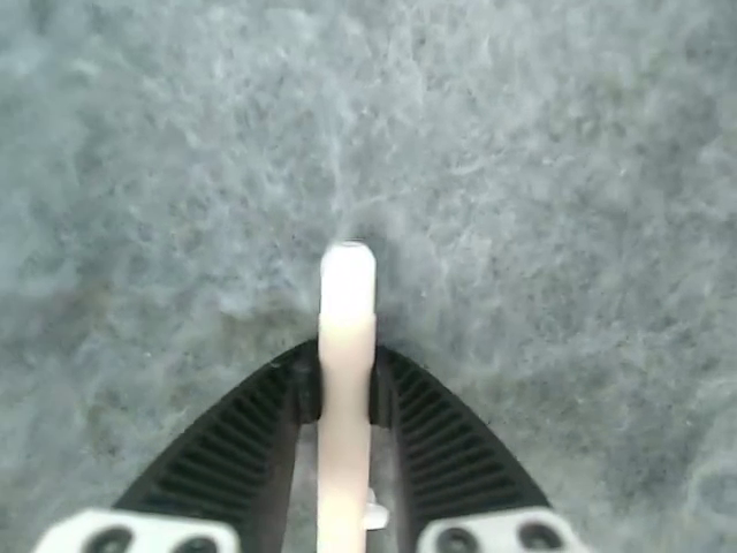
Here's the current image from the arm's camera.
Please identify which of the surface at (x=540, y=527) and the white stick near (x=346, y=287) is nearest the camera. the surface at (x=540, y=527)
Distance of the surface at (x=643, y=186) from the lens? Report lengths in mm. 116 millimetres
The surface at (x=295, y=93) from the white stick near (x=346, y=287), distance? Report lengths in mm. 44 millimetres
